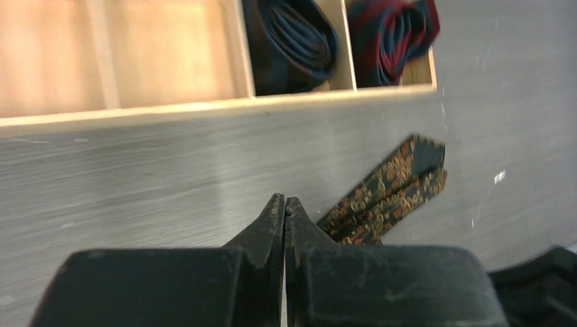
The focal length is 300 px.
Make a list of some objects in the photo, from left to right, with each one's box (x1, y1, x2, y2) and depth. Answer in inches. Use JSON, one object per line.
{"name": "wooden compartment box", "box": [0, 0, 436, 127], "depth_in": 9.6}
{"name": "dark blue rolled necktie", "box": [243, 0, 338, 95], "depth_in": 10.2}
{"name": "black floral necktie", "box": [317, 134, 446, 245], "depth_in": 14.7}
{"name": "dark blue rolled necktie", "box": [348, 0, 440, 87], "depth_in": 11.6}

